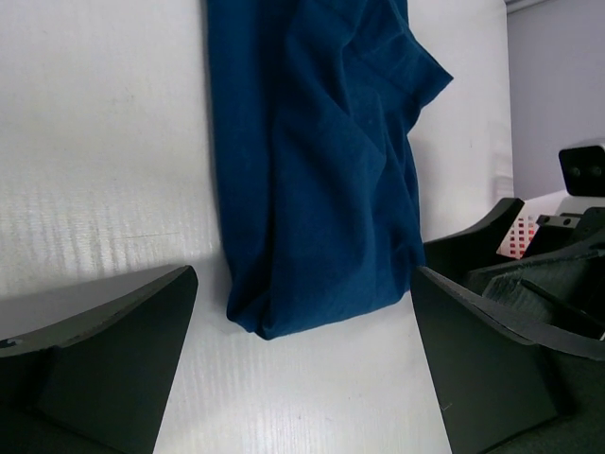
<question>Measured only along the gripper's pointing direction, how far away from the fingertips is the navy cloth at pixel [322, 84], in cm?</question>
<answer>7.8</answer>
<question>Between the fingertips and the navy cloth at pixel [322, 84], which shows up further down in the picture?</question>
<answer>the fingertips</answer>
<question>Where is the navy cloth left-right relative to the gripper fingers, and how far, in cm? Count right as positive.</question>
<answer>1.0</answer>
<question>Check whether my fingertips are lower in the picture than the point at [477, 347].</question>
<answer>no</answer>
